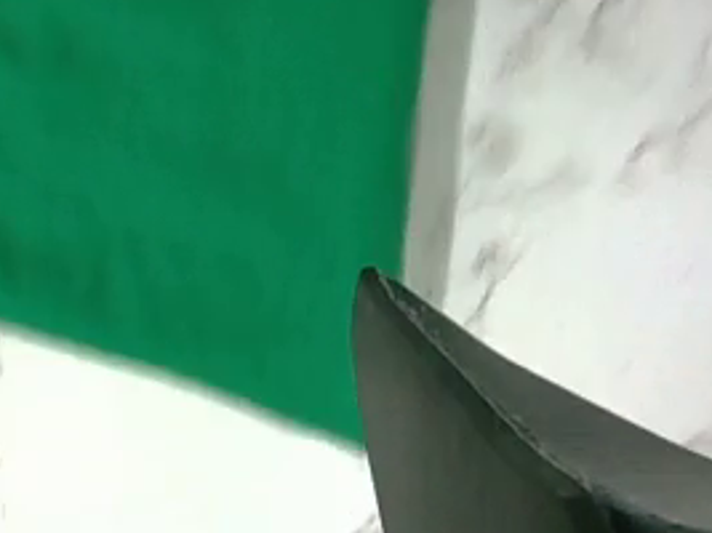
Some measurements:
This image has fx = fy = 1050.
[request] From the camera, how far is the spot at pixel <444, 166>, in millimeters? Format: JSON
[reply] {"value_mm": 263}
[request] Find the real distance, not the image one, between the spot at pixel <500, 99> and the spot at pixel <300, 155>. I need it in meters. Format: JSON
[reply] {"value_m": 0.049}
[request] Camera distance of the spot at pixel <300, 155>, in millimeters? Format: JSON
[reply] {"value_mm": 258}
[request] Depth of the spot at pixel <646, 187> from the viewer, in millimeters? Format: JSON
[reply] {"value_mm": 250}
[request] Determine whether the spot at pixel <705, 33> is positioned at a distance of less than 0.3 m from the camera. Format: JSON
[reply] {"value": true}
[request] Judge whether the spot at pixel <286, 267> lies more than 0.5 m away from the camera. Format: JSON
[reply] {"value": false}
